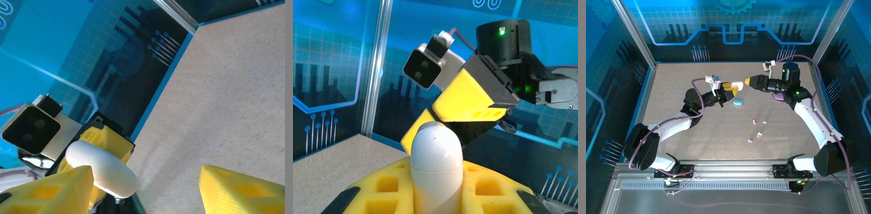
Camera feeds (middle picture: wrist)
Identify the one closer to the camera: the spot at pixel (550, 29) or the spot at pixel (426, 143).
1: the spot at pixel (550, 29) 2: the spot at pixel (426, 143)
=> 2
Is the white pebble-shaped plastic case at (436, 167) less than 3 inches from the camera?
1: No 2: Yes
=> 2
Which object has the greater depth, the spot at pixel (448, 189) or the spot at pixel (299, 129)?
1: the spot at pixel (299, 129) 2: the spot at pixel (448, 189)
=> 1
am i right that the spot at pixel (333, 182) is further from camera than the spot at pixel (372, 107)
1: Yes 2: No
=> 2
Next, the distance between the spot at pixel (333, 182) and the white pebble-shaped plastic case at (436, 167).
1: 2.0 inches 2: 9.8 inches 3: 4.5 inches 4: 21.5 inches
=> 4
